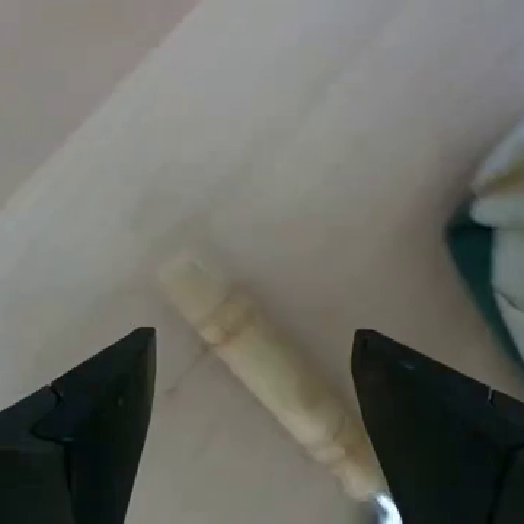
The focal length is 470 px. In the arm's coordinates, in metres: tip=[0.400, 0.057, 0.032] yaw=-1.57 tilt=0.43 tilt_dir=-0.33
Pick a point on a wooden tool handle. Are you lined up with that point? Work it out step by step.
Wooden tool handle: at (249, 344)
Where the gripper would land: (228, 336)
Offset right in the picture ≈ 0.006 m
Offset up in the picture ≈ -0.002 m
Picture right, in the arm's axes = (cos(yaw), sin(yaw)) = (cos(-1.57), sin(-1.57)) = (0.001, -1.000)
Picture up, in the arm's axes = (-sin(yaw), cos(yaw)) = (1.000, 0.001)
Move = offset right · picture right + offset up · picture up = 0.006 · (0.001, -1.000) + (-0.002) · (1.000, 0.001) = (-0.002, -0.006) m
Target = tip + move = (0.400, 0.057) + (-0.002, -0.006) = (0.398, 0.051) m
Length of the move = √((-0.002)² + (-0.006)²) = 0.006 m
Lined up (within 0.02 m)? 0.006 < 0.02, so yes
